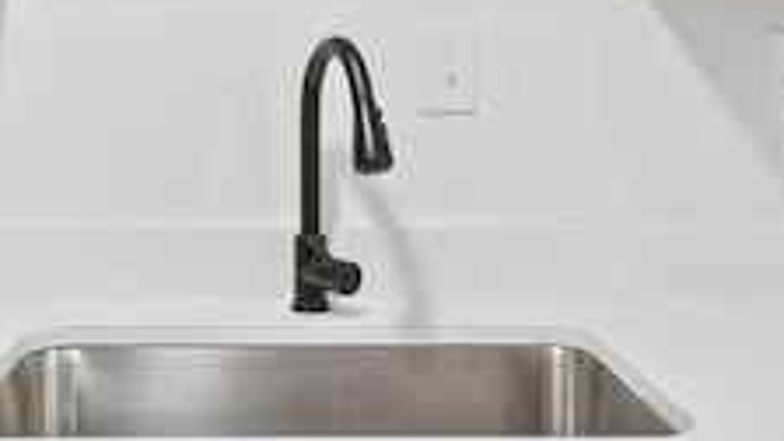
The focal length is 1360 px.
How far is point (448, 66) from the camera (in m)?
1.818
